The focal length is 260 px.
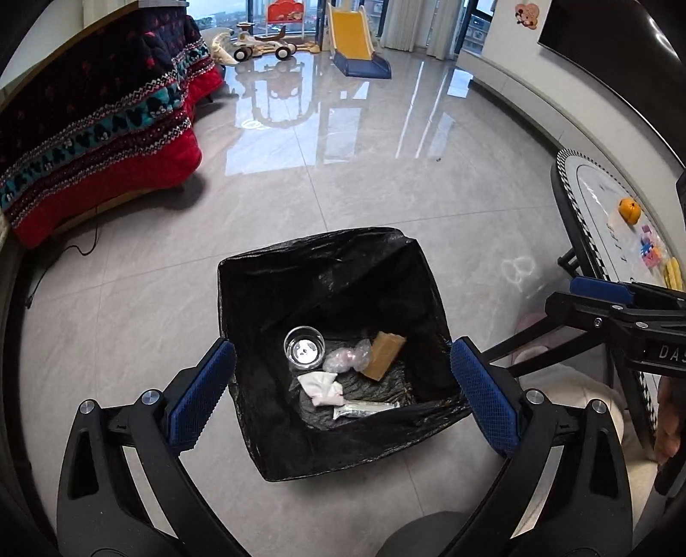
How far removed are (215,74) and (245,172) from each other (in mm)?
683

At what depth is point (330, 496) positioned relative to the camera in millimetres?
386

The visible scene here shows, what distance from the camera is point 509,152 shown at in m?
1.182

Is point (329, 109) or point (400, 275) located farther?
point (329, 109)

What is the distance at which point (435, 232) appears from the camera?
2.491ft

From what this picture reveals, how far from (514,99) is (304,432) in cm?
226.2

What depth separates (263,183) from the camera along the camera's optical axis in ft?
2.603

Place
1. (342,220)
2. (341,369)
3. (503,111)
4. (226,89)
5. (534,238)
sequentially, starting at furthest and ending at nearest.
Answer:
(503,111), (226,89), (534,238), (342,220), (341,369)

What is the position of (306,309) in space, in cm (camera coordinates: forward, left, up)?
(48.5, 7.2, -6.5)

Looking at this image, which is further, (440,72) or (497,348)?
(440,72)

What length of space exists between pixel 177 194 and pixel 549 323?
1.031 metres

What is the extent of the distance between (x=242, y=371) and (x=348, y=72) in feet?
6.259

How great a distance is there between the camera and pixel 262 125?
99.7 cm

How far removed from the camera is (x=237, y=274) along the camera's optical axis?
0.403 meters

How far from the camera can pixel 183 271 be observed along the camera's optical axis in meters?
0.601

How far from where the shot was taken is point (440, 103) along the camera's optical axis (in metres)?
1.394

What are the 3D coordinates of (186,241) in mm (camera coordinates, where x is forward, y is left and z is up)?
(648, 447, 90)

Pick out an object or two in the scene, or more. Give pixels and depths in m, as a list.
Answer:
- bin [240, 274]: 0.407 m
